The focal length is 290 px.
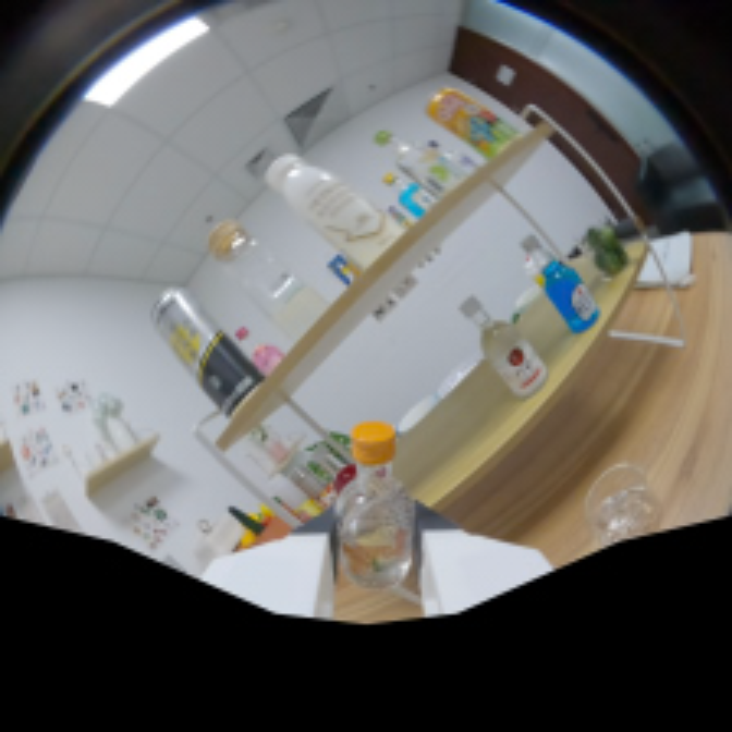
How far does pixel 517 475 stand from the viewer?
0.359m

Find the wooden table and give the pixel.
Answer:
[671,400]

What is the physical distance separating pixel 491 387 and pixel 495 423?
0.238 ft

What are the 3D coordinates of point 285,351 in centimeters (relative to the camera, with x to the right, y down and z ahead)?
(-61.3, -12.8, 212.5)

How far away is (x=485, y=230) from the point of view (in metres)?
1.868

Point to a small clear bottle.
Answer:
(374, 527)

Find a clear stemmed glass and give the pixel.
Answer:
[619, 501]

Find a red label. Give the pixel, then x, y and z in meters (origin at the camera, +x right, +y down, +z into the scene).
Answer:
(511, 364), at (0.118, -0.003, 0.212)

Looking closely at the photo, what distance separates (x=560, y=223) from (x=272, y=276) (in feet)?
8.633

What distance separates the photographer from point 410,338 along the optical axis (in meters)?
2.042

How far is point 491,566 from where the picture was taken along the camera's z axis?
0.202 feet

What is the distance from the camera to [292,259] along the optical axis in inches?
79.37

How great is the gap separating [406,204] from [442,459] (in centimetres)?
29.4

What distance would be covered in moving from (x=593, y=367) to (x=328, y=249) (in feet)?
6.421

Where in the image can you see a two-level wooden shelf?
[429,246]

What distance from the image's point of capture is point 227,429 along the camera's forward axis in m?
0.220

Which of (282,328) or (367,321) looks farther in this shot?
(367,321)

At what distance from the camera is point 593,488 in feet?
0.534

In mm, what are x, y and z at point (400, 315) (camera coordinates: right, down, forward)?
(245, -379, 2019)

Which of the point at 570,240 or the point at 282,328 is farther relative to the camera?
the point at 570,240

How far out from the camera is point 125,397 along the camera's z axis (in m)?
0.906
